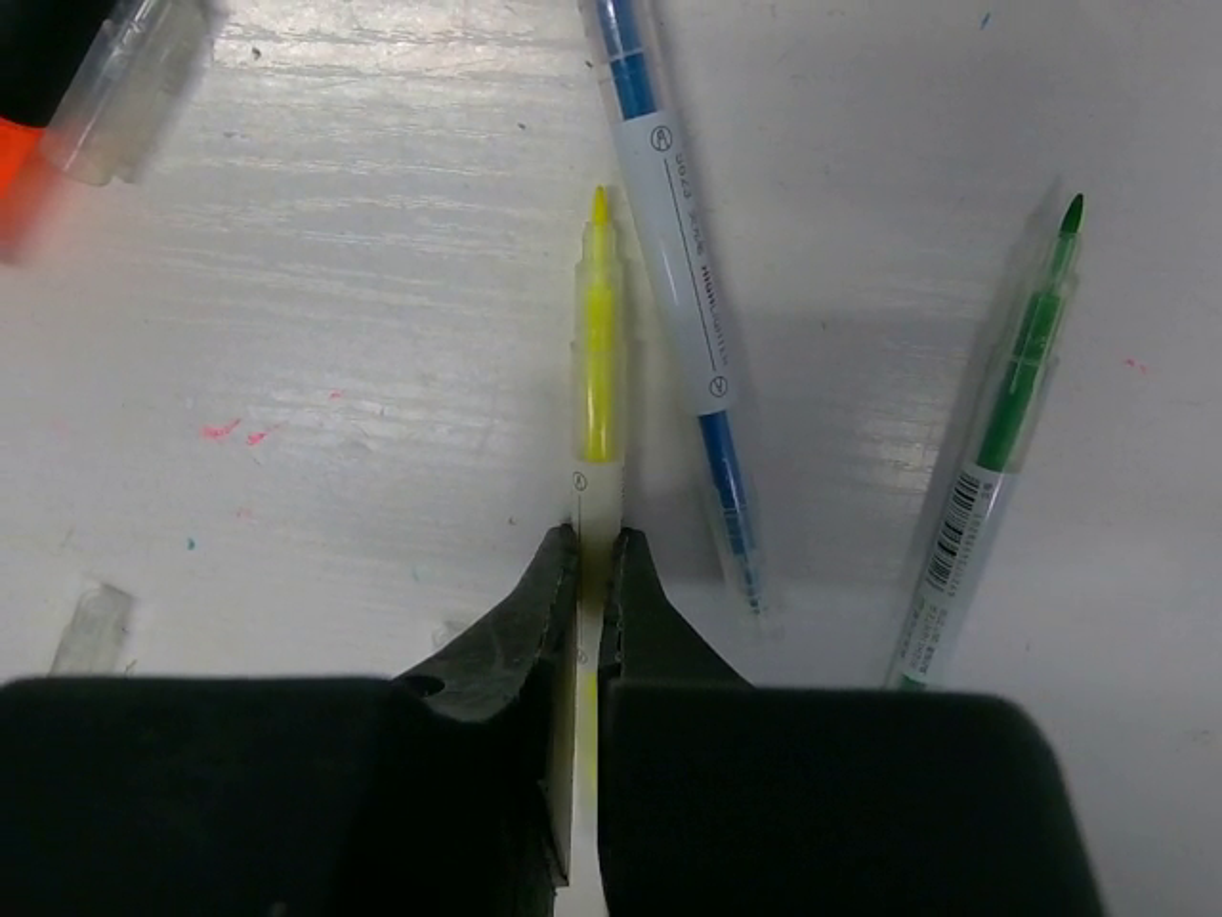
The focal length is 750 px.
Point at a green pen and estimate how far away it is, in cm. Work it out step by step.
Pixel: (1007, 415)
Edge pixels: (970, 435), (1025, 454)
Size in the image = sqrt((1025 - 970)**2 + (454 - 435)**2) = 58 px
Real size ~ 1.1 cm
Distance = focal length * real size / size in the image = 750 * 1.1 / 58 = 14.2 cm
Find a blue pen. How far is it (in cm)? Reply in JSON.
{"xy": [655, 167], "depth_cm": 11.7}
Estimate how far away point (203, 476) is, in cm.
14.7
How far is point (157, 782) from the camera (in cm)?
3.1
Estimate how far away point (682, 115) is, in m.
0.116
